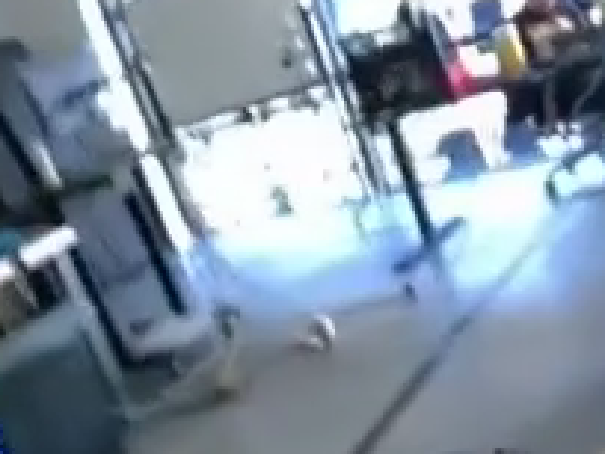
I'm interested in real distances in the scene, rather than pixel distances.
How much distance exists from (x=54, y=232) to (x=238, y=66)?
1637 millimetres

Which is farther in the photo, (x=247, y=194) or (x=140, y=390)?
(x=247, y=194)

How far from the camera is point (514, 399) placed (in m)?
2.968

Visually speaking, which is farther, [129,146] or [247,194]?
[247,194]

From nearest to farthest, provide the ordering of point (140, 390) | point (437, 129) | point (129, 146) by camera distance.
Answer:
1. point (140, 390)
2. point (129, 146)
3. point (437, 129)

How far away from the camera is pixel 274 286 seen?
497.9cm

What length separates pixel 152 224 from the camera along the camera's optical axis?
449.1 centimetres

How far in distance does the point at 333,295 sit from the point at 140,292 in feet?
2.907

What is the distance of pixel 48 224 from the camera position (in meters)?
4.087

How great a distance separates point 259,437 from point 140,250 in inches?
54.84

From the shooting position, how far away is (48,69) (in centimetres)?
430.7

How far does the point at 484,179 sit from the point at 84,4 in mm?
2372

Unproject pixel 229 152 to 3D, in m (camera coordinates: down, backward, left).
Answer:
(-0.384, -5.266, 0.374)

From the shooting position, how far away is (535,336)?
132.74 inches

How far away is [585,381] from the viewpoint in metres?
2.899

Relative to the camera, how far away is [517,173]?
486.2cm

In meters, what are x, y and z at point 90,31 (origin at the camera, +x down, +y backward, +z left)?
(-1.032, -5.400, 1.117)

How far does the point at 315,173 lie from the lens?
5.154m

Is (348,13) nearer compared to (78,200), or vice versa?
(78,200)

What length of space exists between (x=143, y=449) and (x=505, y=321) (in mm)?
1464

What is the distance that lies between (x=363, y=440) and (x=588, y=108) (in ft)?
6.425

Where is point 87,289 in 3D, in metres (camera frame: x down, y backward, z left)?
(0.274, -4.192, 0.906)

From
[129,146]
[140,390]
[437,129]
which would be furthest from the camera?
[437,129]
